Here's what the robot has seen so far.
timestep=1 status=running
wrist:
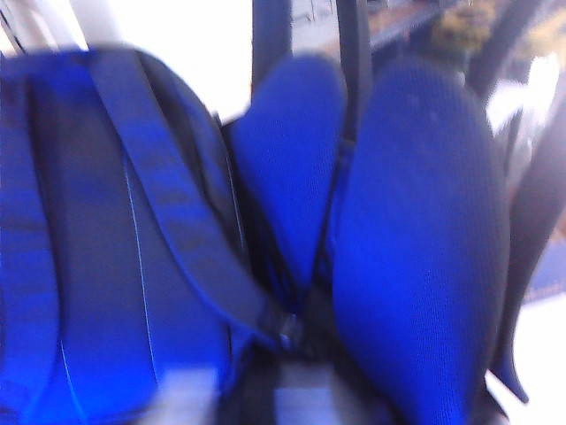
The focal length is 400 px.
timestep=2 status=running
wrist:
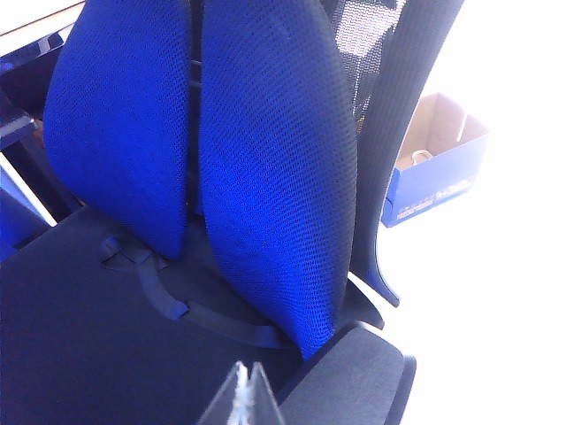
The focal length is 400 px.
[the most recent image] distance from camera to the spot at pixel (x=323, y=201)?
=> 28.8 cm
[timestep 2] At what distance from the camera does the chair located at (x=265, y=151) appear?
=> 31.0 cm
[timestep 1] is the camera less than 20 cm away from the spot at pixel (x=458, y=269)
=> No
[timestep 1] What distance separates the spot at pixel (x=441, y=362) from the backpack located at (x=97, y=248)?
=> 38.3 cm
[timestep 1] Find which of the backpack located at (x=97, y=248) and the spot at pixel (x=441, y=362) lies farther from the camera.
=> The backpack located at (x=97, y=248)
